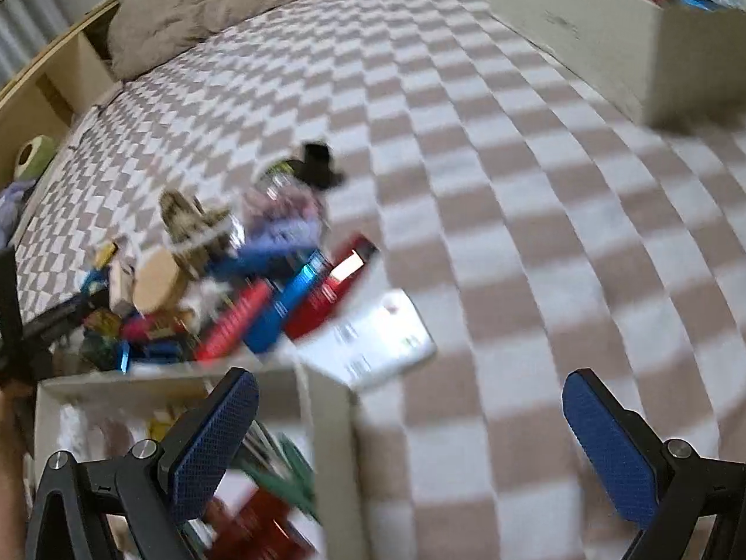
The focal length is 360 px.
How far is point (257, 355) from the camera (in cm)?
21.4
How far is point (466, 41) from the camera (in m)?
0.374
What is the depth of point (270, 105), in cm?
39.3
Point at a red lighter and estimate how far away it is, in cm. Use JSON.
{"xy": [355, 254], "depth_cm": 23.2}
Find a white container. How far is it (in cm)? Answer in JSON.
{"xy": [664, 61], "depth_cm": 19.0}
